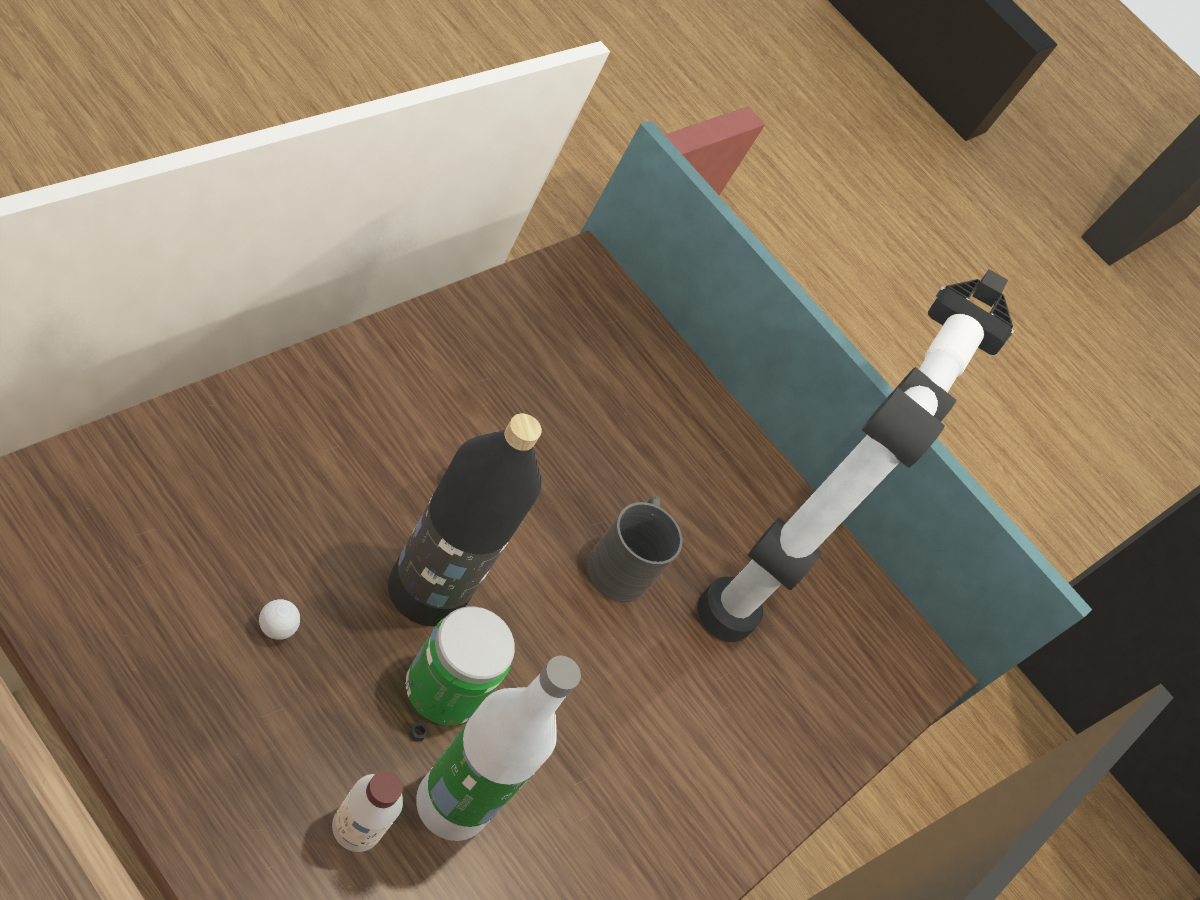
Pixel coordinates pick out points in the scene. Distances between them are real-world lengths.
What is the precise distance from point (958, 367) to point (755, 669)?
0.420m

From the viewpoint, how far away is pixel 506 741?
1.159 meters

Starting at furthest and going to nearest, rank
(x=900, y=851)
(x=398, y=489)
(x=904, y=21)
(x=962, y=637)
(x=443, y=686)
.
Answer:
(x=904, y=21) → (x=900, y=851) → (x=962, y=637) → (x=398, y=489) → (x=443, y=686)

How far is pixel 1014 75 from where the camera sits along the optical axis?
3.983m

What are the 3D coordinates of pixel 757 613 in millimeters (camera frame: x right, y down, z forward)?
(182, 189, 1568)

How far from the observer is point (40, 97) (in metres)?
2.852

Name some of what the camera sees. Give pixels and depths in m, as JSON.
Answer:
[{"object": "ball", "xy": [279, 619], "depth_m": 1.329}, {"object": "jar", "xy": [460, 665], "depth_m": 1.293}]

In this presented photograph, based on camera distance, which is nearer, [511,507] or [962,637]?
[511,507]

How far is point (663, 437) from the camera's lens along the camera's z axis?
1.714 meters

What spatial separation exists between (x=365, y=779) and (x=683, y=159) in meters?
0.896

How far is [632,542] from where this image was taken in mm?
1581

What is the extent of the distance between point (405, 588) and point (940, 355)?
66.5 cm

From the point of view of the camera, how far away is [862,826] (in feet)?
8.622

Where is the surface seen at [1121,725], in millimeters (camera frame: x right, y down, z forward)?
(567, 300, 1475)

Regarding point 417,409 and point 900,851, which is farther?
point 900,851

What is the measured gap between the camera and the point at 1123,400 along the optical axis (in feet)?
12.275

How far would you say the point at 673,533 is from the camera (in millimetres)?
1527

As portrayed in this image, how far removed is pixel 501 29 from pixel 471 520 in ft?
8.547
